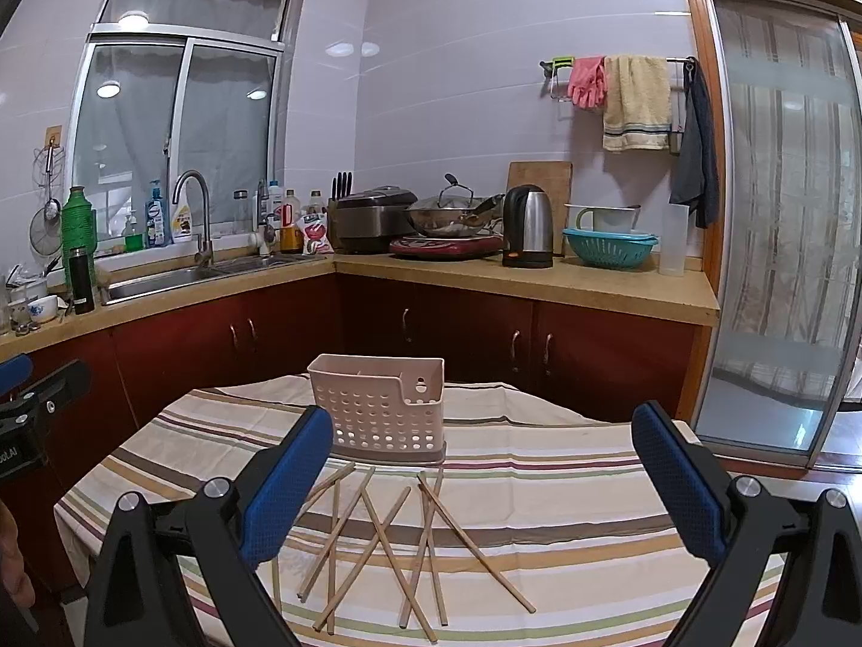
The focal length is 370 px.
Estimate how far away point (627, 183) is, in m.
1.192
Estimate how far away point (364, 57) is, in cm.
168.5
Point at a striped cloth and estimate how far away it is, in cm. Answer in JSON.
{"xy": [554, 493], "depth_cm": 44.1}
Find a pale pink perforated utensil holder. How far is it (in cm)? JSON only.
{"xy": [383, 405], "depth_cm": 46.8}
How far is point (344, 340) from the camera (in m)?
1.264
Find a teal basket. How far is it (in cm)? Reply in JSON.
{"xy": [607, 250], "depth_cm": 101.9}
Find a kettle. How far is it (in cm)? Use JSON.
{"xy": [527, 212], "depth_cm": 98.0}
